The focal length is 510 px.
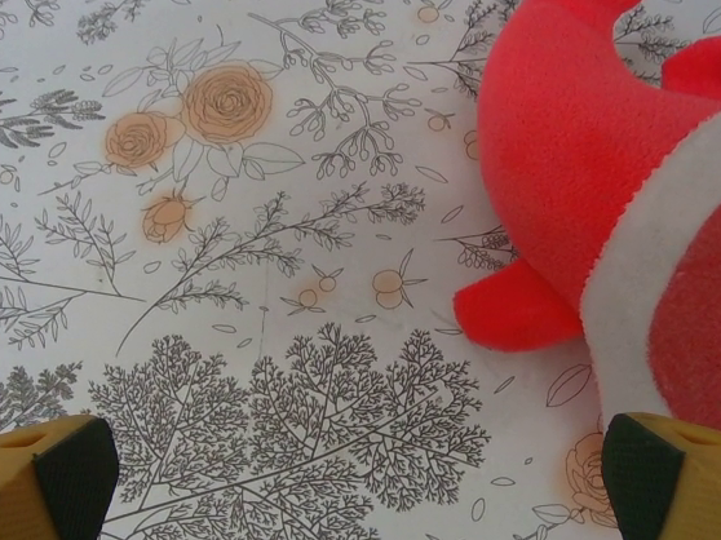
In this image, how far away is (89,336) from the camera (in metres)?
0.193

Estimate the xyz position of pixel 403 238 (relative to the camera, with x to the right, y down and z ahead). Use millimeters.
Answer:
(17, -12, 198)

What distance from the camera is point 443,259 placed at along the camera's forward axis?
19.6 centimetres

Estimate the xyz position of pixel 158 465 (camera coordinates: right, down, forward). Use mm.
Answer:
(-72, 69, 181)

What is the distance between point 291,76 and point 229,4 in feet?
0.165

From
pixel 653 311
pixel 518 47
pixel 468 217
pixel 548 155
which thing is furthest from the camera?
pixel 468 217

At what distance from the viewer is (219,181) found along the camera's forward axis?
207 millimetres

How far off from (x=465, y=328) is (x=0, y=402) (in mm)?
174

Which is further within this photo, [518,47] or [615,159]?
[518,47]

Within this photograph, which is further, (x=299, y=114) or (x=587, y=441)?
(x=299, y=114)

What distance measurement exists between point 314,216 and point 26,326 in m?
0.119

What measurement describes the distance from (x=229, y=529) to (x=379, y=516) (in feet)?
0.168

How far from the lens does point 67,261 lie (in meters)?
0.201

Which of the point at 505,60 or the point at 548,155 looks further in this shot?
the point at 505,60

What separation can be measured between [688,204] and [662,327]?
1.16 inches

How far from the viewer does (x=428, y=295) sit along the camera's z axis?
7.57 inches

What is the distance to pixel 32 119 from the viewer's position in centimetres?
21.8

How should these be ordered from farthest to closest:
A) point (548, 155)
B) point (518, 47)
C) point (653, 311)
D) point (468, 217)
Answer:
1. point (468, 217)
2. point (518, 47)
3. point (548, 155)
4. point (653, 311)

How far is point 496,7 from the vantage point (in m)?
0.223

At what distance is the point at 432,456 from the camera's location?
0.584 ft

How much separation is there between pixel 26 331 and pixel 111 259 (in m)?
0.042

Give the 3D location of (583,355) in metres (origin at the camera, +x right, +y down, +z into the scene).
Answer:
(0.080, 0.031, 0.184)

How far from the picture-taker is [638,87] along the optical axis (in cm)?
14.8
